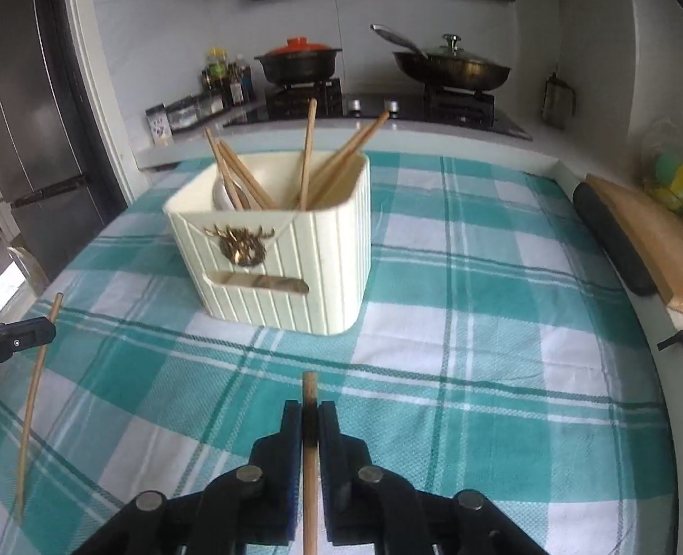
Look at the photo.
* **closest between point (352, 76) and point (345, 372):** point (345, 372)
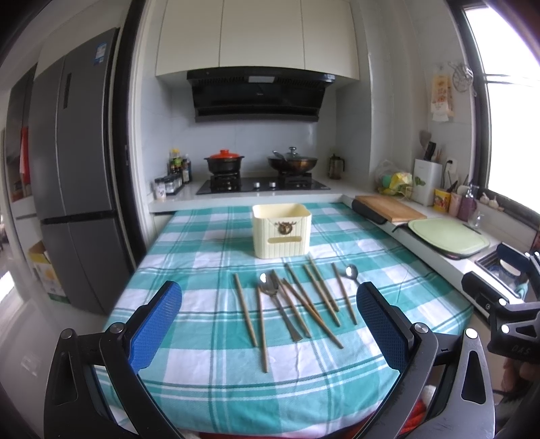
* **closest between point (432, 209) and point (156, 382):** point (156, 382)
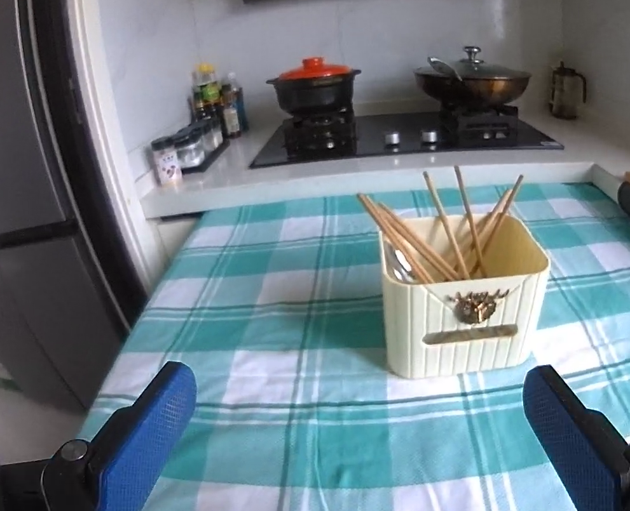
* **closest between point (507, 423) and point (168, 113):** point (507, 423)
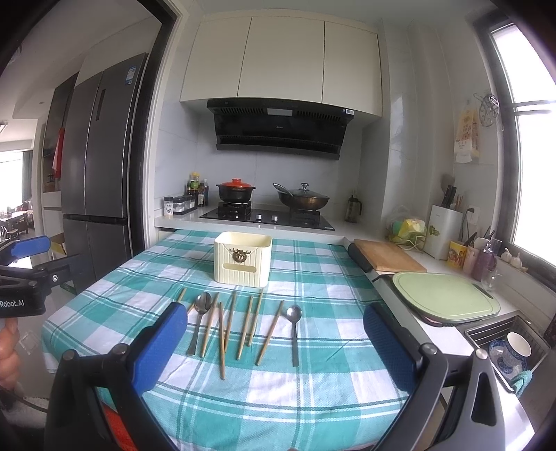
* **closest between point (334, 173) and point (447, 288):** point (447, 288)
